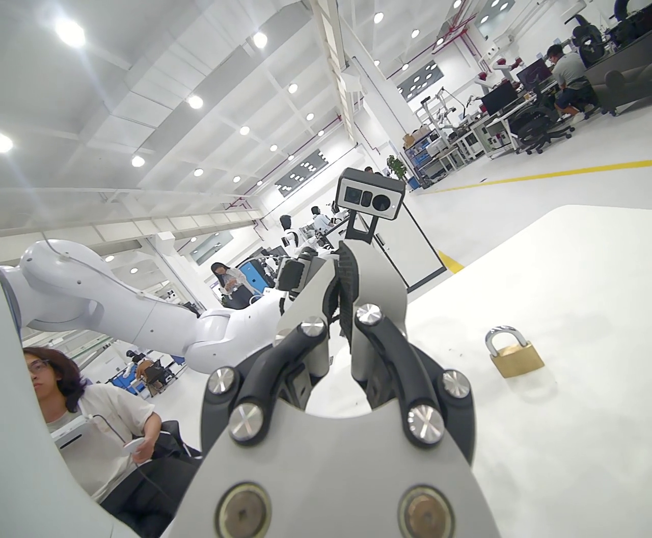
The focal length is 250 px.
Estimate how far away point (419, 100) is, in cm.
593.7
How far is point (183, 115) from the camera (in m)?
3.609
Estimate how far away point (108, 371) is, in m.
4.208
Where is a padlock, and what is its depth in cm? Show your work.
Location: (517, 359)
Endpoints: (493, 362), (527, 341)
Size in pixels = √((527 − 493)² + (362 − 341)²) = 40 px
Actual size ≈ 4.1 cm
Distance = focal length × actual size ÷ size in pixels = 250 × 4.1 ÷ 40 = 25.6 cm
